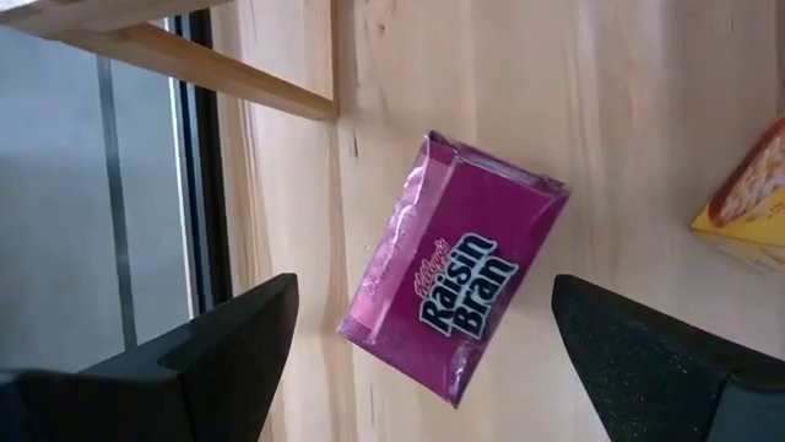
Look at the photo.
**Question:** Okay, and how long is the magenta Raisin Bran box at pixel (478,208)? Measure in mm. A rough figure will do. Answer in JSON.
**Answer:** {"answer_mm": 69}

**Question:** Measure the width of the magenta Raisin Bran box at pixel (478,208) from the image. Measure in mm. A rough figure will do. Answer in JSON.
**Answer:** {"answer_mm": 40}

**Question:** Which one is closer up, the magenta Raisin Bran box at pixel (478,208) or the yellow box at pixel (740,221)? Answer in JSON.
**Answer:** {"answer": "magenta Raisin Bran box"}

